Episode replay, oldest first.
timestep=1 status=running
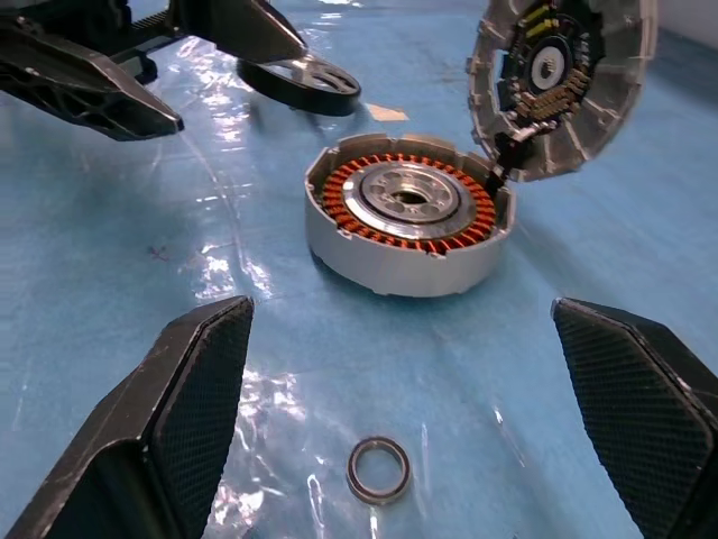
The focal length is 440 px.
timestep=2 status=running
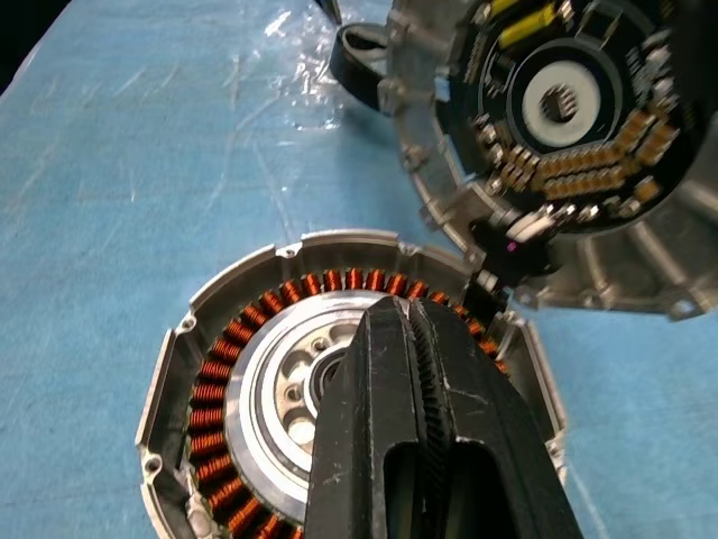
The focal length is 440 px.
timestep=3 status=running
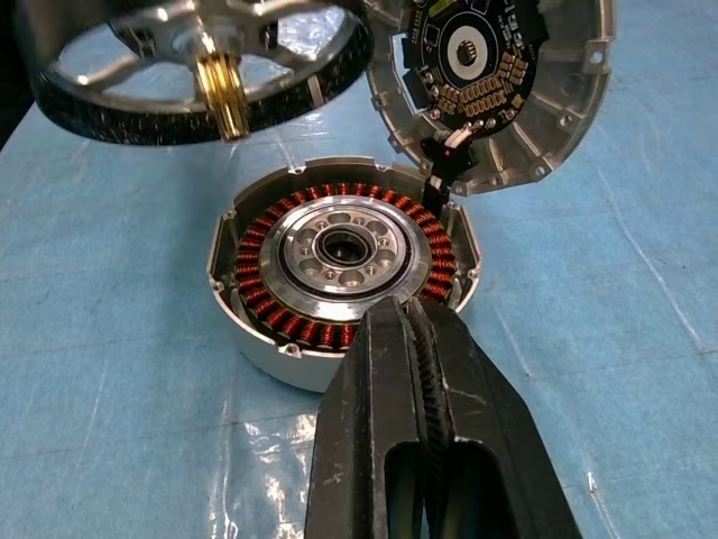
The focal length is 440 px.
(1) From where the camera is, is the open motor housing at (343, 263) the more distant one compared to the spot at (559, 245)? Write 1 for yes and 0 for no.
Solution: 0
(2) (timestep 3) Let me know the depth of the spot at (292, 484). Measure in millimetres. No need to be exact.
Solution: 136mm
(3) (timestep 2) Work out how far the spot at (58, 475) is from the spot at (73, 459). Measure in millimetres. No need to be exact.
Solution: 5mm
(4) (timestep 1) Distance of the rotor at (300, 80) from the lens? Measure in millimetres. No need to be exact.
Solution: 276mm
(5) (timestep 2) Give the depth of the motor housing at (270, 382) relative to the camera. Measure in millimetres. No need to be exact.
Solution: 111mm
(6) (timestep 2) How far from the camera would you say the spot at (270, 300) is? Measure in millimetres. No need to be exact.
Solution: 128mm
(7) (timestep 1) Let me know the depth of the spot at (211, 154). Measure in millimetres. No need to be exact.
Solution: 259mm
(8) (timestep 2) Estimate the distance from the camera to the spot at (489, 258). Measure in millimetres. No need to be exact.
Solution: 114mm
